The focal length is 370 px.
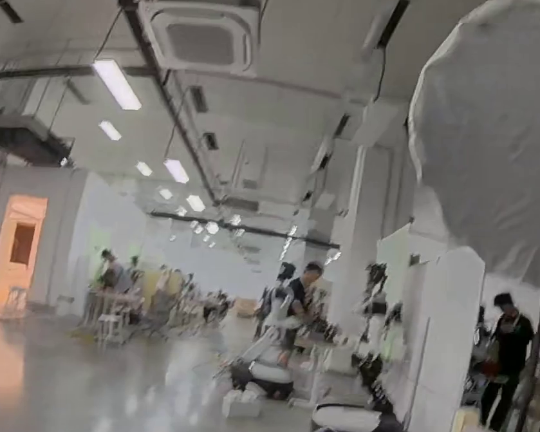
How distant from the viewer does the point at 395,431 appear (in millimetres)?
2201

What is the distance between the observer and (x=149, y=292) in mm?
6113

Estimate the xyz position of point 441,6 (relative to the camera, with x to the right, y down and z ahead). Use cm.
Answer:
(204.5, -283.5, 397.8)

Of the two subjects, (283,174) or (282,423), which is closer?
(282,423)

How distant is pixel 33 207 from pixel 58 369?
4483 mm

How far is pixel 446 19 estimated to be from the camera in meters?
4.13

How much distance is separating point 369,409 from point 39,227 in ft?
21.61

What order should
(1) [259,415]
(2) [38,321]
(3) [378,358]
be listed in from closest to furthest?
(3) [378,358], (1) [259,415], (2) [38,321]

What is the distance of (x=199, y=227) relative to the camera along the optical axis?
7.14 metres

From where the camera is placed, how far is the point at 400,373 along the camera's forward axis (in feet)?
10.90

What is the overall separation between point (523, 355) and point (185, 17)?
14.797 feet

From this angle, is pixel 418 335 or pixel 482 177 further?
pixel 418 335

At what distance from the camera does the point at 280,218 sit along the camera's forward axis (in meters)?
7.46

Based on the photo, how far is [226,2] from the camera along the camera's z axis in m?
2.82

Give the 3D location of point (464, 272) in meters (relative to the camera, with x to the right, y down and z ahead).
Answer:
(1.517, 0.378, 2.569)

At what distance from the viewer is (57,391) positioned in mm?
2533

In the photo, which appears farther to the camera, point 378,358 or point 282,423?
point 282,423

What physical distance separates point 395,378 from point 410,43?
452.7 centimetres

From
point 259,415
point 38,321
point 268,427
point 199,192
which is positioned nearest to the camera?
point 268,427

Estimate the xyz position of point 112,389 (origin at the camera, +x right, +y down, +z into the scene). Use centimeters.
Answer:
(-152.6, 153.3, 296.9)

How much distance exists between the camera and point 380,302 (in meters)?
2.50

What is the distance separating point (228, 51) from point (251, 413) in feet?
11.01

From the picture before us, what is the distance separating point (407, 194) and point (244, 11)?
170.16 inches
